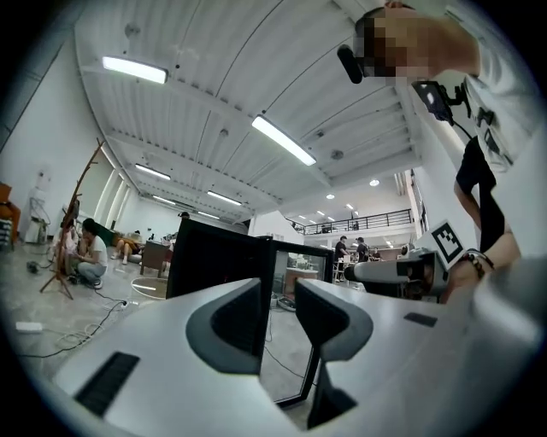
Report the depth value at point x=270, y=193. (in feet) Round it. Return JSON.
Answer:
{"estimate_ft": 14}
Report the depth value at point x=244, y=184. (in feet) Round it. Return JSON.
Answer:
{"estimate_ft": 12}
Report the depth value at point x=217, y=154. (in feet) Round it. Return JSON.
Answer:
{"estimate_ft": 9}
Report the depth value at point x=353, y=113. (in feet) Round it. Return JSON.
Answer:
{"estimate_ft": 5}
